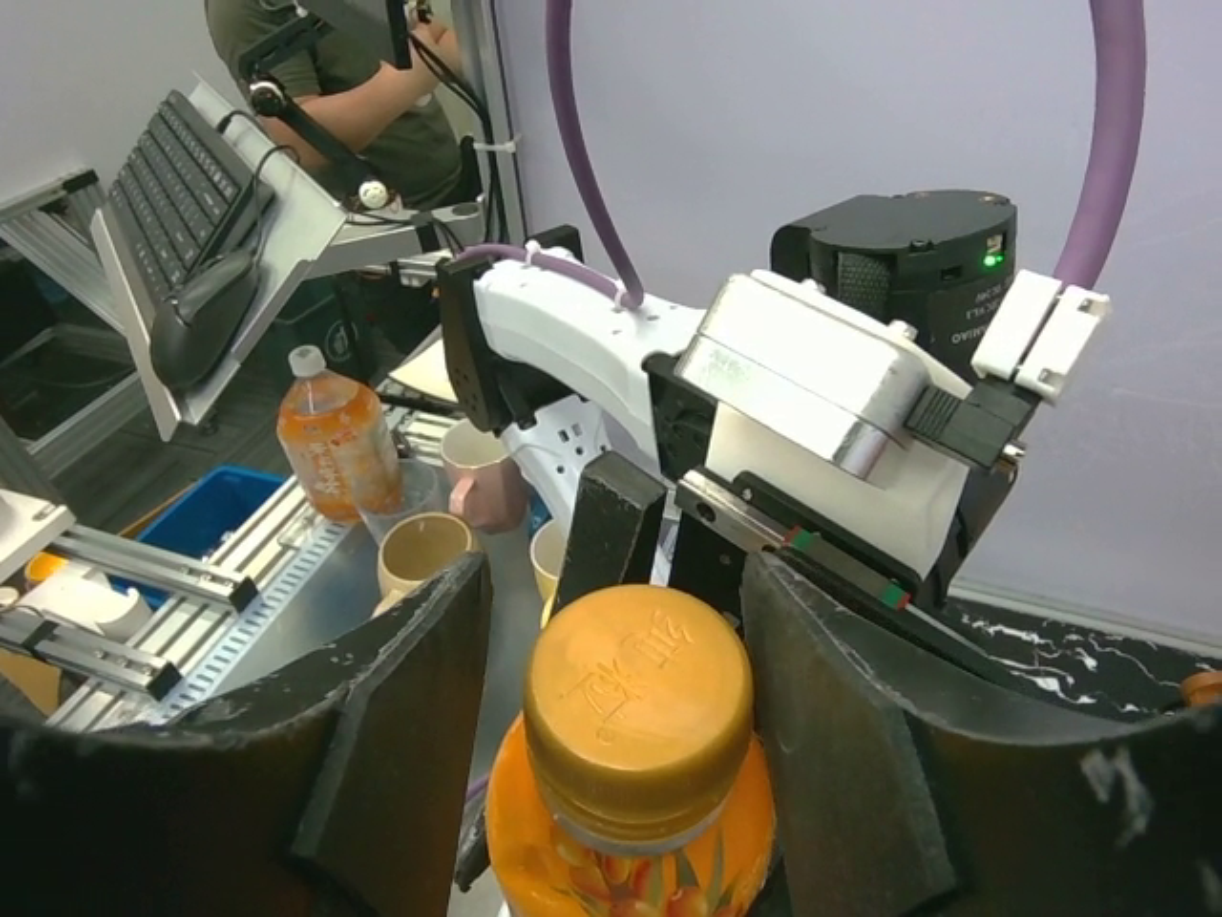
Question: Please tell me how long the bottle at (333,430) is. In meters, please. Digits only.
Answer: 0.174

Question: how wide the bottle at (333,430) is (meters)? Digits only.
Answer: 0.100

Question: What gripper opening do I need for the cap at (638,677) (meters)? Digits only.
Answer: 0.036

